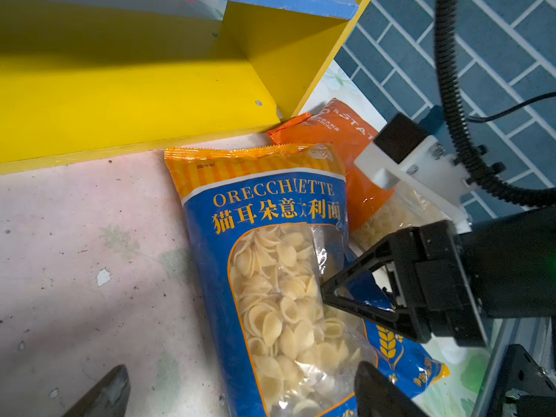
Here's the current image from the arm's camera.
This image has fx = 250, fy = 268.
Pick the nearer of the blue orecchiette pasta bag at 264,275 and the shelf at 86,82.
the blue orecchiette pasta bag
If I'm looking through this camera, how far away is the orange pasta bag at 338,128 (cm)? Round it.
roughly 34 centimetres
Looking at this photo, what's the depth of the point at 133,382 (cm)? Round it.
roughly 15 centimetres
